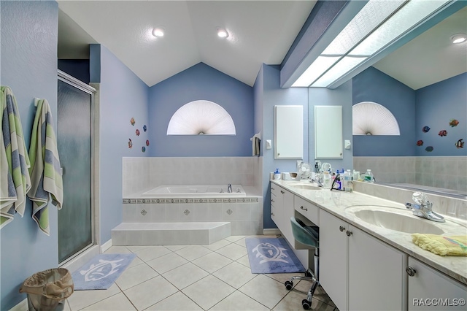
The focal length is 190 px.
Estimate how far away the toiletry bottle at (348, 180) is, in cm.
193.0
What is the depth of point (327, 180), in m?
2.240
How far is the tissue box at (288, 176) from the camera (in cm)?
291.2
